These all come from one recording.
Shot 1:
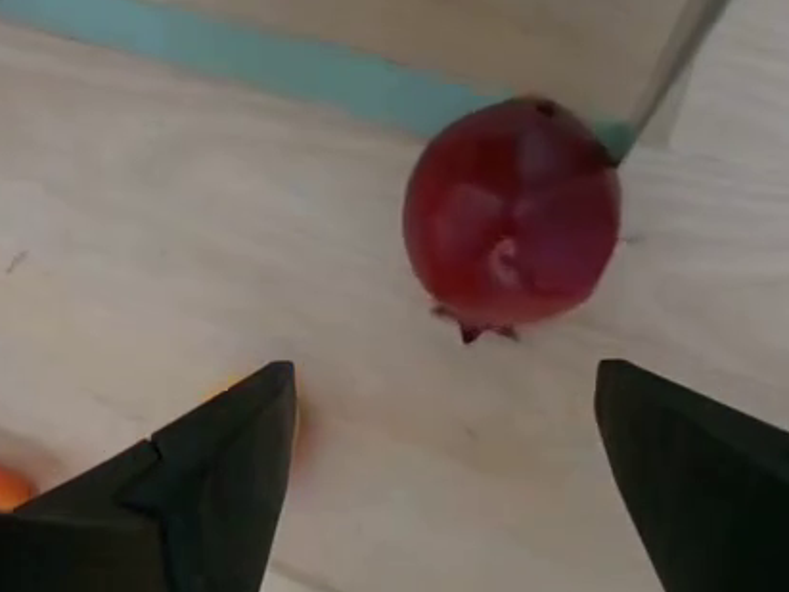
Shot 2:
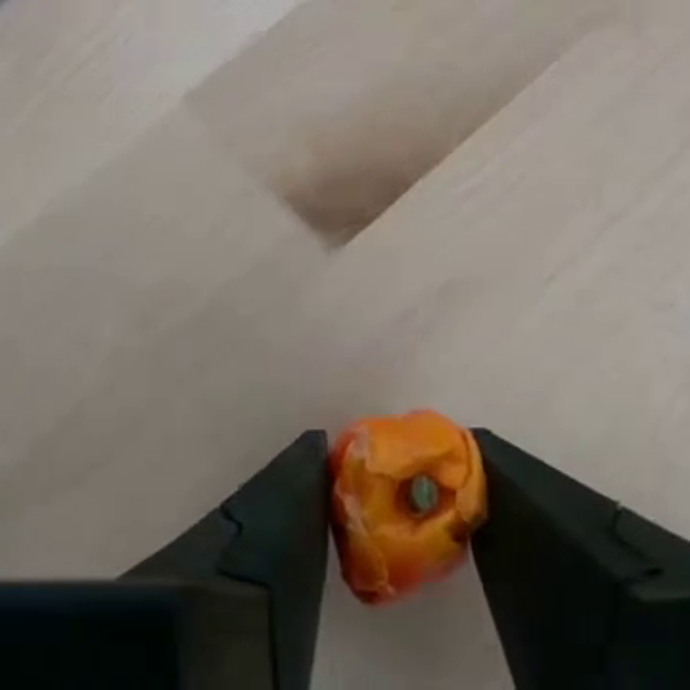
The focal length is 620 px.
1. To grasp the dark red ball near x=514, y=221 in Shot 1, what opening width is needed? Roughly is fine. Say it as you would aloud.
Four centimetres.
